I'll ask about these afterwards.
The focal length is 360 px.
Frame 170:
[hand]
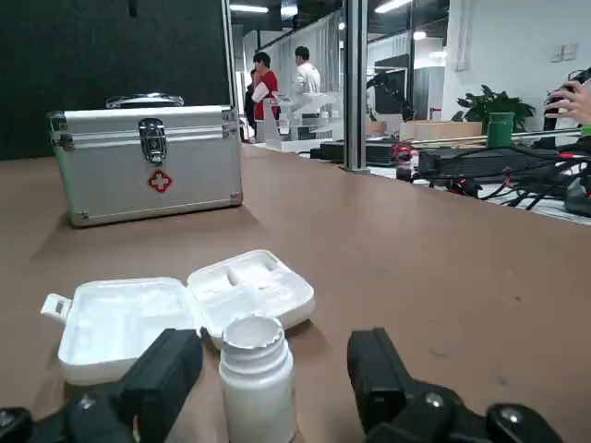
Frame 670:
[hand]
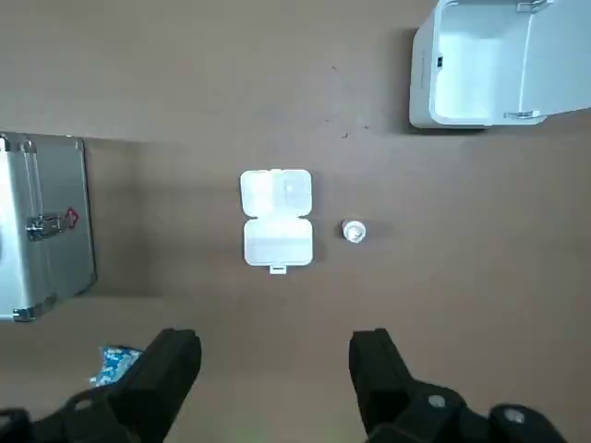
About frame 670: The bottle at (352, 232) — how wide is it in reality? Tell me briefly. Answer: Roughly 38 mm.
